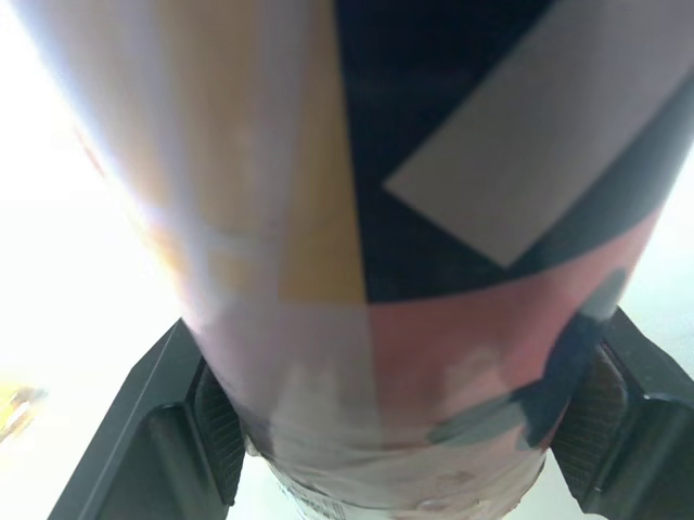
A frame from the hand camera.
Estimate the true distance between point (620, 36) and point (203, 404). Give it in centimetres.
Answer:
6.4 centimetres
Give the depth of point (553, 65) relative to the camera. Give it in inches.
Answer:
1.4 inches
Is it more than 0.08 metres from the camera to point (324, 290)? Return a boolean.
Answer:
False
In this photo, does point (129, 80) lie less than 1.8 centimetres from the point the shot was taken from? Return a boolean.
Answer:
False
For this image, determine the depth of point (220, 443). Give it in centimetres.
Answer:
6.5 centimetres
